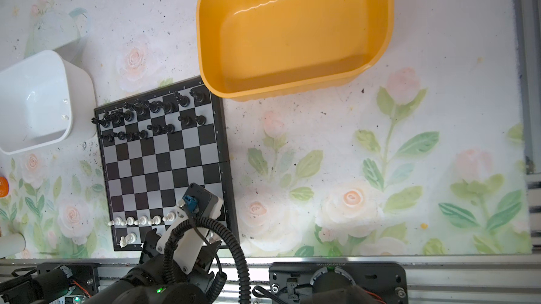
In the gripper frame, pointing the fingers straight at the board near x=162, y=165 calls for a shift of 6.1 inches to the left and 2.4 inches down.
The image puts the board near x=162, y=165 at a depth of 15.2 inches.
